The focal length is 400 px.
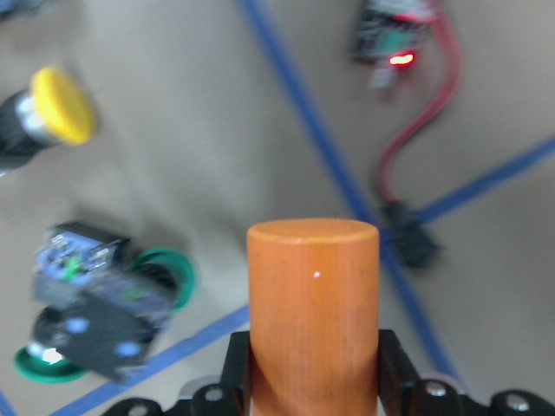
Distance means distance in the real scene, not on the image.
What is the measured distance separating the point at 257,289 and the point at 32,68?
7.76 inches

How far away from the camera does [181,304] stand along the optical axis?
24.0 cm

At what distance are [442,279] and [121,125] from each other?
21.2 cm

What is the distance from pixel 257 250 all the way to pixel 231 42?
5.71 inches

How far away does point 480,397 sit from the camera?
25.5 centimetres

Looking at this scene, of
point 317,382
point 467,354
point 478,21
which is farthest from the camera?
point 467,354

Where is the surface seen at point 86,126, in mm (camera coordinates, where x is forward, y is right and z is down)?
(228, -110, -47)

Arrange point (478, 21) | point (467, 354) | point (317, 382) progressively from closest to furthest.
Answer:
point (317, 382) → point (478, 21) → point (467, 354)

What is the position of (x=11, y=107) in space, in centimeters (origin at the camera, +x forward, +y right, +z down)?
(21.1, -14.1, -5.4)

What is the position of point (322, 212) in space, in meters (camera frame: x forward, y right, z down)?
(0.239, 0.025, 0.002)

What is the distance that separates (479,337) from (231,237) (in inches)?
6.50

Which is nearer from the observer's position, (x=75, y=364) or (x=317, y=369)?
(x=317, y=369)

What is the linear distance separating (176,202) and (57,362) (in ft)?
0.382

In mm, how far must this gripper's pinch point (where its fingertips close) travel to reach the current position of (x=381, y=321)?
101

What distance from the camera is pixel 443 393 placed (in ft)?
0.349

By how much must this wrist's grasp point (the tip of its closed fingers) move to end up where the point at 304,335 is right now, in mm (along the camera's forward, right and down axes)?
(-35, -5, -18)

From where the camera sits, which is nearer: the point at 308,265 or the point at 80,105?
the point at 308,265

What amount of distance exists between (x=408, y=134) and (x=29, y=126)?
0.207 m

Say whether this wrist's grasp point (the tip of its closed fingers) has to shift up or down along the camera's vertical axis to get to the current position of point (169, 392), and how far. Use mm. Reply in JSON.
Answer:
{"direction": "down", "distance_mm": 57}

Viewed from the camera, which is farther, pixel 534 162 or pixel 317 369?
pixel 534 162

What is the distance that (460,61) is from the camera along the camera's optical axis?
22.9cm

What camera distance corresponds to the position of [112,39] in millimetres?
228

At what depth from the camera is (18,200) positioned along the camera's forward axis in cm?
23.9

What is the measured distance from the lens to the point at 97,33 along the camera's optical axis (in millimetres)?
228

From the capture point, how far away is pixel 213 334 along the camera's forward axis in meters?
0.247

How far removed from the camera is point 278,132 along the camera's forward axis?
23.4 centimetres

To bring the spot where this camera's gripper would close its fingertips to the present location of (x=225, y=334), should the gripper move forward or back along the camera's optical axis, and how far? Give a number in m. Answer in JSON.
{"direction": "forward", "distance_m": 0.087}
